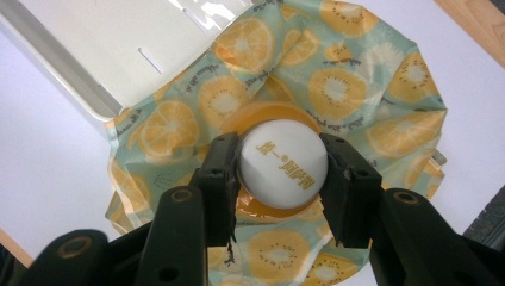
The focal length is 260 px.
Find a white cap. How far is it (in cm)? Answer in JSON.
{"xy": [282, 162], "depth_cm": 9.1}
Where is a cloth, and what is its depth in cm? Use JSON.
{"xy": [311, 54], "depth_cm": 23.0}
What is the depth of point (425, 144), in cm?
18.3
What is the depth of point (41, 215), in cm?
25.6
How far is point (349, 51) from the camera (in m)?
0.213
